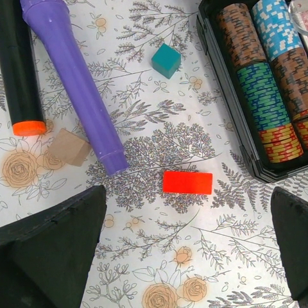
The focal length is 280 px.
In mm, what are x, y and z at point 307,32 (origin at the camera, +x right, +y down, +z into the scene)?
(179, -142, 300)

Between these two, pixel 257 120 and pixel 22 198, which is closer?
pixel 257 120

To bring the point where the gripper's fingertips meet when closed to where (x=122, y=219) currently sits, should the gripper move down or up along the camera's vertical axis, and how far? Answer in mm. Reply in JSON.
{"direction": "down", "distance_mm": 55}

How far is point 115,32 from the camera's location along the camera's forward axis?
352 millimetres

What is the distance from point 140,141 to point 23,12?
19.0 centimetres

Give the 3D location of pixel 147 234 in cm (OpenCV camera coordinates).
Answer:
(-0.7, 9.2, 31.7)

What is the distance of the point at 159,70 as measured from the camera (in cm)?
32.9

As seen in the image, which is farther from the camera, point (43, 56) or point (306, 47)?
point (43, 56)

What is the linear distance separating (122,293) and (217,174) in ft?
0.557

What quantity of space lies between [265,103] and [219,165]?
0.088m

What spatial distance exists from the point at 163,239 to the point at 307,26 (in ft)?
0.980

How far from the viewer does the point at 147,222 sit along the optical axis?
31.9cm

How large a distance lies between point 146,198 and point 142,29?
0.208 metres

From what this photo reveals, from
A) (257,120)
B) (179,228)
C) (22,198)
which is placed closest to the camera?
(257,120)

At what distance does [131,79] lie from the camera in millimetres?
342

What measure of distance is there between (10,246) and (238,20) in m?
0.304

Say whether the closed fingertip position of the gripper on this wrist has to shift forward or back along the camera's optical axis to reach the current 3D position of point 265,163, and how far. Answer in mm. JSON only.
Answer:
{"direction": "forward", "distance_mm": 130}

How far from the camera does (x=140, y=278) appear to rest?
1.022 ft

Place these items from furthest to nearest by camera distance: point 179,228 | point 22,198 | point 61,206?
point 22,198, point 179,228, point 61,206

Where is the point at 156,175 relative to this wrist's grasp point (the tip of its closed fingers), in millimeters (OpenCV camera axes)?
(-13, 5, 176)

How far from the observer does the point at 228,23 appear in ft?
0.974

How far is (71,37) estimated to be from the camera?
0.324 metres

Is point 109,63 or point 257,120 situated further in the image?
point 109,63

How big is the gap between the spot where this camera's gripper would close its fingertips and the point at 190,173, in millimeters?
158

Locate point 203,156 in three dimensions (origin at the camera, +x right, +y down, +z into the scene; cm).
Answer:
(5.8, 0.3, 32.2)

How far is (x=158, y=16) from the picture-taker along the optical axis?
1.149 feet

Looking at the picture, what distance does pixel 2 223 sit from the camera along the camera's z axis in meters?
0.334
